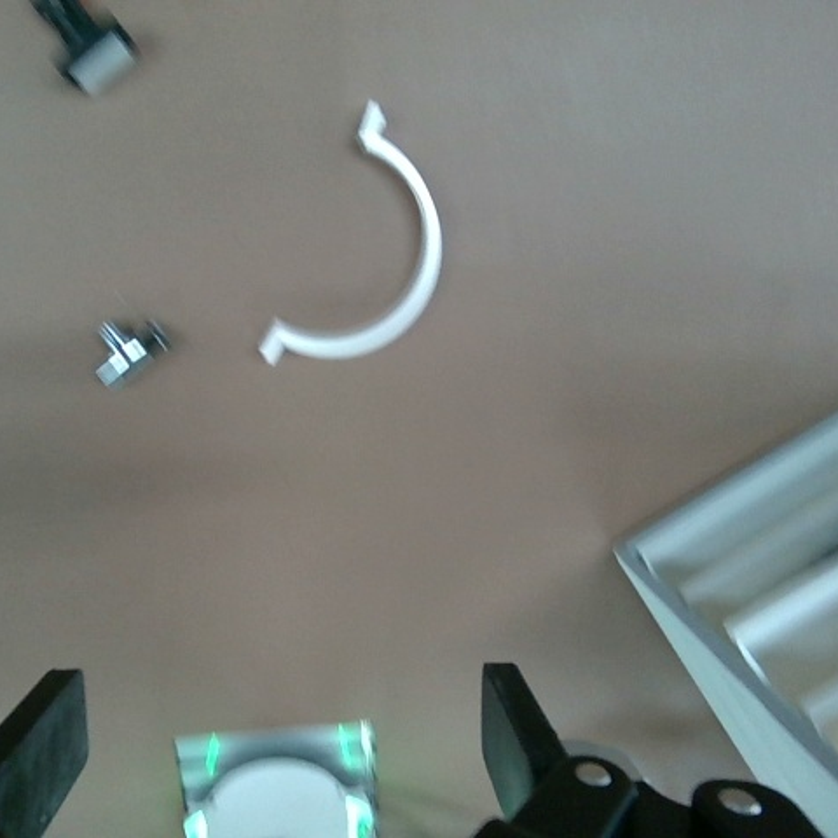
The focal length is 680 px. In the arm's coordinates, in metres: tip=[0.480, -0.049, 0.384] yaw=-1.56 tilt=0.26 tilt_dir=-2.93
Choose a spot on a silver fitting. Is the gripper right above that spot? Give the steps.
Silver fitting: at (133, 348)
Spot straight below the gripper: (287, 341)
Gap right in the picture ~ -0.115 m
Gap up in the picture ~ -0.001 m
Picture right, in the arm's axes = (cos(yaw), sin(yaw)) = (cos(-1.56), sin(-1.56)) = (0.011, -1.000)
Picture up, in the arm's axes = (-sin(yaw), cos(yaw)) = (1.000, 0.011)
Move = gap right * picture right + gap up * picture up = -0.115 * (0.011, -1.000) + (-0.001) * (1.000, 0.011) = (-0.002, 0.115) m
Target = tip + move = (0.480, -0.049) + (-0.002, 0.115) = (0.478, 0.066) m
Distance to move = sqrt((-0.002)**2 + 0.115**2) = 0.115 m
Lined up (within 0.02 m)? 0.115 >= 0.02, so no
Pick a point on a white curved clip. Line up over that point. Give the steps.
White curved clip: at (357, 341)
Spot straight below the gripper: (287, 341)
Gap right in the picture ~ 0.053 m
Gap up in the picture ~ -0.002 m
Picture right, in the arm's axes = (cos(yaw), sin(yaw)) = (cos(-1.56), sin(-1.56)) = (0.011, -1.000)
Picture up, in the arm's axes = (-sin(yaw), cos(yaw)) = (1.000, 0.011)
Move = gap right * picture right + gap up * picture up = 0.053 * (0.011, -1.000) + (-0.002) * (1.000, 0.011) = (-0.001, -0.053) m
Target = tip + move = (0.480, -0.049) + (-0.001, -0.053) = (0.479, -0.102) m
Distance to move = sqrt((-0.001)**2 + (-0.053)**2) = 0.053 m
Lined up to begin with (within 0.02 m)? 0.053 >= 0.02, so no
